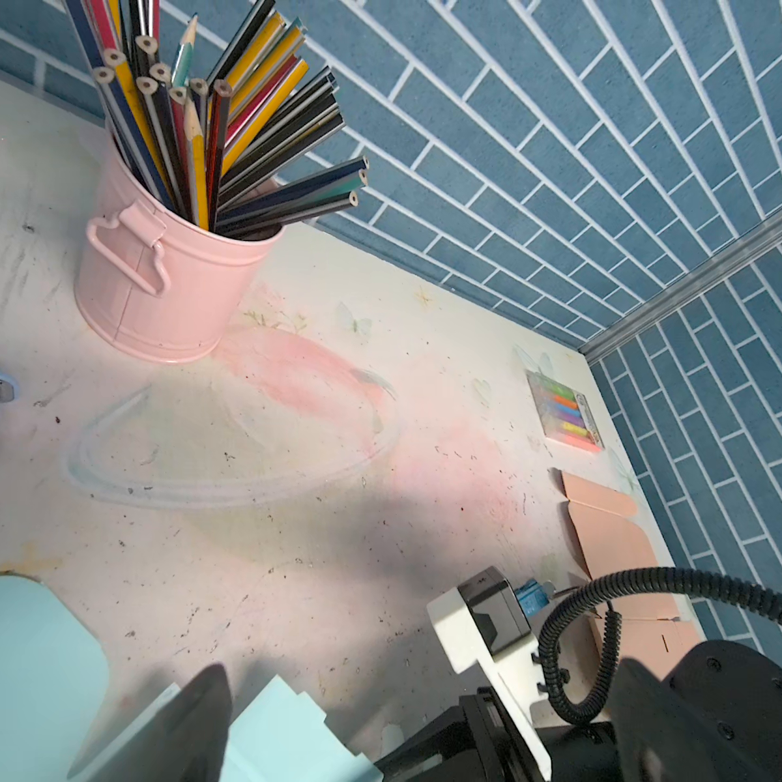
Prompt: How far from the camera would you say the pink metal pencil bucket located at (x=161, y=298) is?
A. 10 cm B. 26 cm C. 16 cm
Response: B.

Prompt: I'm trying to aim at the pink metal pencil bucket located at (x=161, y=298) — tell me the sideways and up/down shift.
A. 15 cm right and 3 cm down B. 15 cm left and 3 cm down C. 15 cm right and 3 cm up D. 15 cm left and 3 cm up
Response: D.

